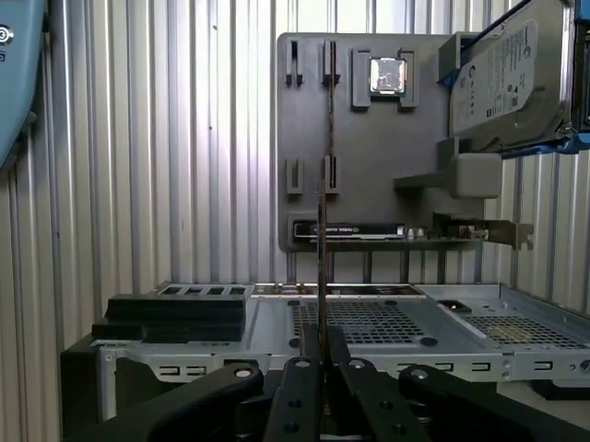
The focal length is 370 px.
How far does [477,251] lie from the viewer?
38.0 cm

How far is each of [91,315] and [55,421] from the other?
0.388 feet

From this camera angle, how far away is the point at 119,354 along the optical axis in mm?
209

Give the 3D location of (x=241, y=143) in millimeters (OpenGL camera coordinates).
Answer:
(-54, 82, -364)

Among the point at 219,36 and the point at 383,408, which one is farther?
the point at 219,36

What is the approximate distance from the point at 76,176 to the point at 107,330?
209 mm

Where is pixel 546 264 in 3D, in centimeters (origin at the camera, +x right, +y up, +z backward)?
(26.6, -4.2, -38.3)

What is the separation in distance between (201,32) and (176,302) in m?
0.27

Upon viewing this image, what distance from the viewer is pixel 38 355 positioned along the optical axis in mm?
371

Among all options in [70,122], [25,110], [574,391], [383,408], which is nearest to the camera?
[383,408]

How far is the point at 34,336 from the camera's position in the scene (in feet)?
1.21

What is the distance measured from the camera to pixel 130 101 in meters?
0.36

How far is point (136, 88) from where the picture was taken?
358mm

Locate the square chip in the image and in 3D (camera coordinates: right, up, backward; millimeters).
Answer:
(387,75), at (88, 142, -345)

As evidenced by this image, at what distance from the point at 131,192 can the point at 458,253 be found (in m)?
0.34

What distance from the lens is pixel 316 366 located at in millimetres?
119

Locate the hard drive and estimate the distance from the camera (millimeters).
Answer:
(506, 77), 271 millimeters

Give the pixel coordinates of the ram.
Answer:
[322,267]

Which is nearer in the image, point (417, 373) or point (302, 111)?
point (417, 373)

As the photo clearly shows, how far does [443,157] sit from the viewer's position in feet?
1.15
